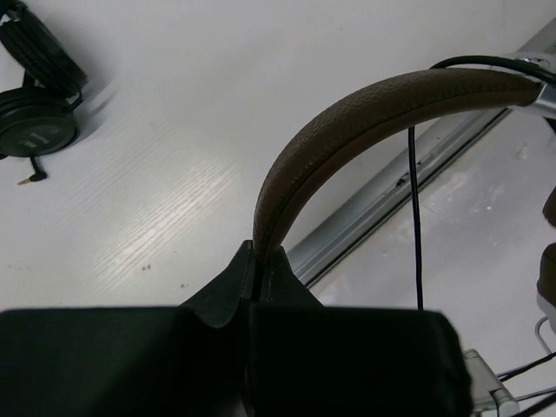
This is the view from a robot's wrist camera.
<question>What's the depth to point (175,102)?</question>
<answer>33 centimetres</answer>
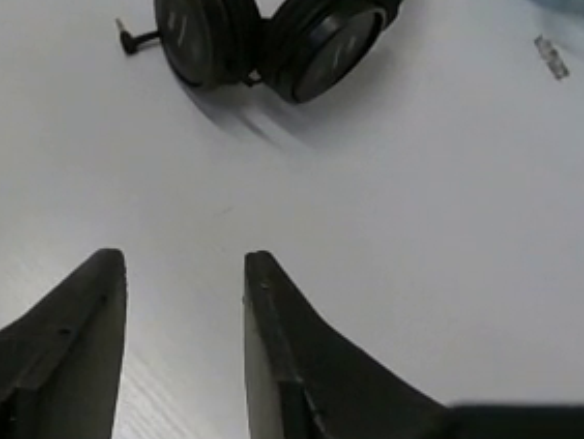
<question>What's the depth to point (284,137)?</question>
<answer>43 centimetres</answer>
